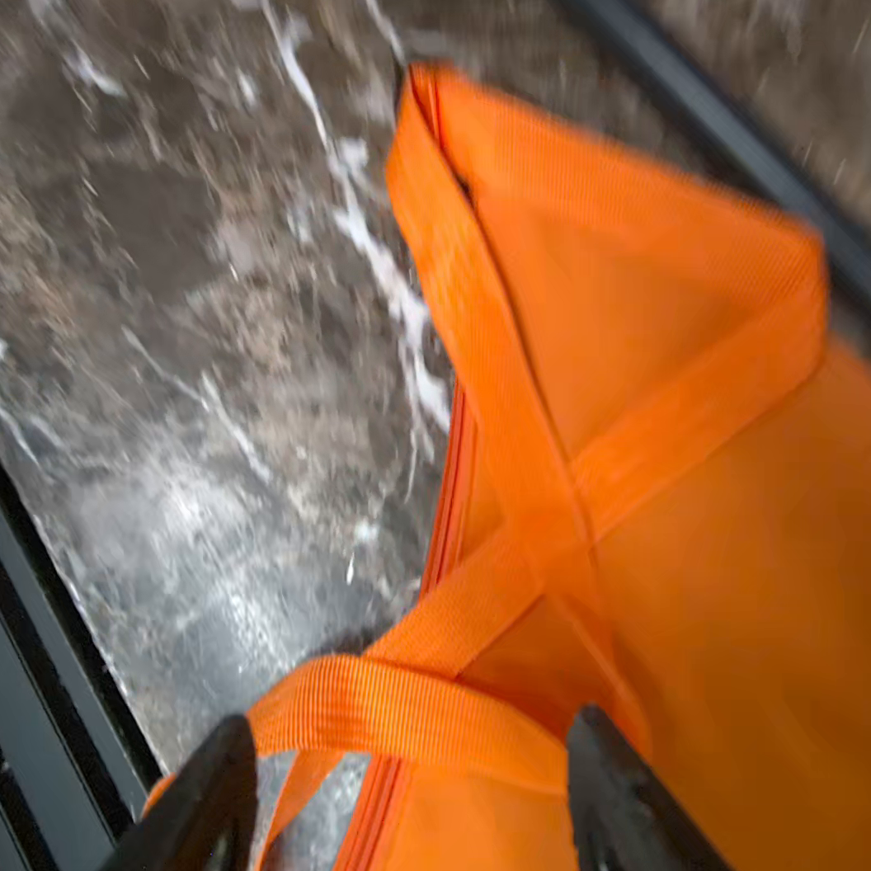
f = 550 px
To be level with the orange bag near (697, 554), the gripper must still advance 9 centimetres.
Aligning the TCP with the orange bag near (697, 554) requires a shift to the right.
